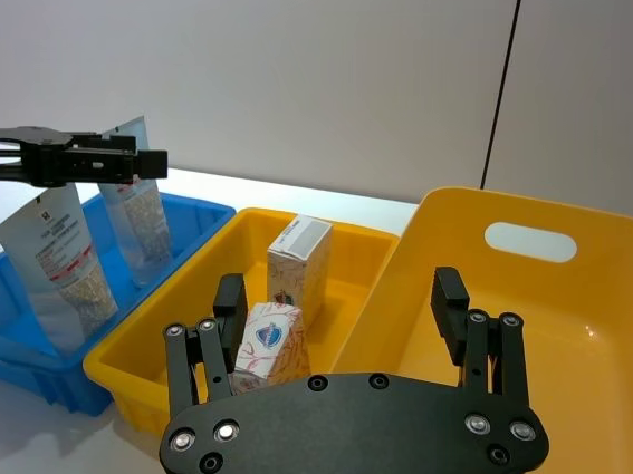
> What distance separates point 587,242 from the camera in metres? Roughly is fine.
~0.39 m
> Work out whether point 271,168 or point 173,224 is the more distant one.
point 271,168
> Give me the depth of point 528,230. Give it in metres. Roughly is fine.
~0.57 m
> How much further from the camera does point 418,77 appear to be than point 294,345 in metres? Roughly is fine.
~0.23 m
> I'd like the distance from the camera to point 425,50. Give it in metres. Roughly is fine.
~0.50 m
